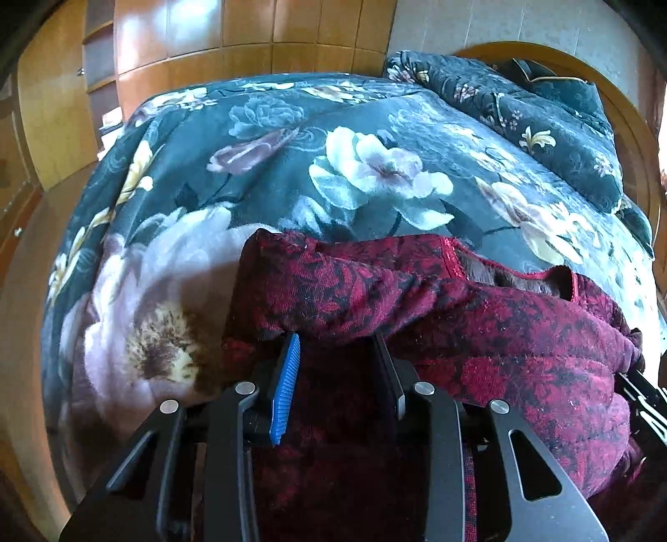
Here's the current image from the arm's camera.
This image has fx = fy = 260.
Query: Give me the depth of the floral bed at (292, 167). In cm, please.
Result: 23 cm
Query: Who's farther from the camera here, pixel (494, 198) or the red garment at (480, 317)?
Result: pixel (494, 198)
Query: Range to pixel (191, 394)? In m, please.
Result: 0.10 m
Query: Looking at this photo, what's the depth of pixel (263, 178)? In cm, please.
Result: 22 cm
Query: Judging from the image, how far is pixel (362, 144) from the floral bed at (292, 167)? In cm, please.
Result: 12 cm
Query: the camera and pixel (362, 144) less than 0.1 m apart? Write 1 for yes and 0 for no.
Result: 0
